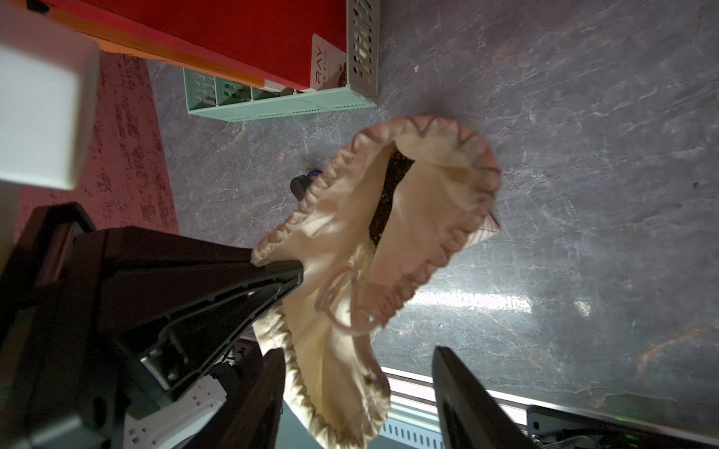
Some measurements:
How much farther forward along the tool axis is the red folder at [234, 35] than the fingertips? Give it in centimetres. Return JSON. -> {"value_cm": 20.9}
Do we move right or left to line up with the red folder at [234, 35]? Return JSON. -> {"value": "left"}
